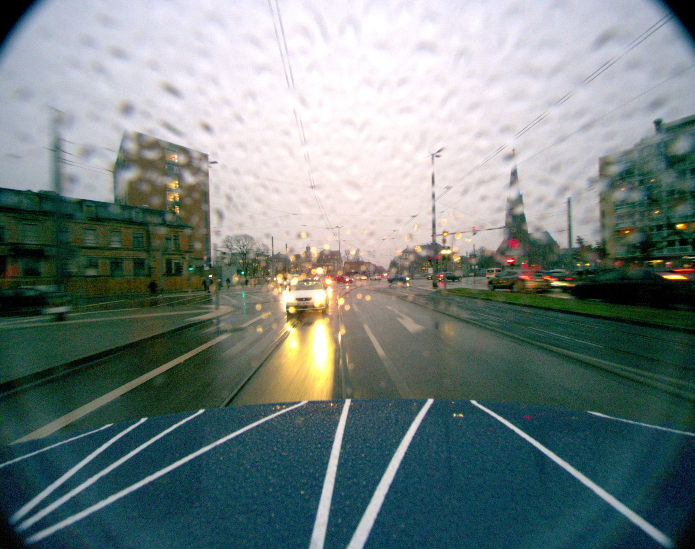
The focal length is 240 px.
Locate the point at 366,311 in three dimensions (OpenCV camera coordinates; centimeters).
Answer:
(81, 156, 1100)

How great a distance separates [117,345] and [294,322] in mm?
4870

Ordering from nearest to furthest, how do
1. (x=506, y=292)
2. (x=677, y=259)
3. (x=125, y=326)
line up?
(x=125, y=326) → (x=506, y=292) → (x=677, y=259)

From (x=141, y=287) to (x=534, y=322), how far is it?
44.4 m

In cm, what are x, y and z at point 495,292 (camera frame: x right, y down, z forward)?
(1005, 103, 1671)

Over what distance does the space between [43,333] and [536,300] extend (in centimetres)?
1996

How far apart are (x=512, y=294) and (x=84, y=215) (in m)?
52.5

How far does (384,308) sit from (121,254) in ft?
148

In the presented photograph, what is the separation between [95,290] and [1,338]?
3177 cm

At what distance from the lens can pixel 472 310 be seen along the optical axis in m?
10.1

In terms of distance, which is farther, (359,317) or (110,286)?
(110,286)

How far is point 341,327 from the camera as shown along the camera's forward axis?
25.9 ft

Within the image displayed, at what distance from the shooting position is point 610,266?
46.4m

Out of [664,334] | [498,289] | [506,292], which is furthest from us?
[498,289]

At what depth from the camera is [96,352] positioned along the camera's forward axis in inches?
227

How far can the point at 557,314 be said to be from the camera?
336 inches

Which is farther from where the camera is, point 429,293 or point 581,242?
point 581,242

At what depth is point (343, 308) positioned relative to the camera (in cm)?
1236

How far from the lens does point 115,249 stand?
3699 cm

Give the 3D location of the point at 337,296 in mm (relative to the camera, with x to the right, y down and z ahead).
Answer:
(-894, 1536, 18983)

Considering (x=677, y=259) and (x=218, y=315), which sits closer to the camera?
(x=218, y=315)

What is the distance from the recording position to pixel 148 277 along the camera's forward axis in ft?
116

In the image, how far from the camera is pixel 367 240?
3410 centimetres
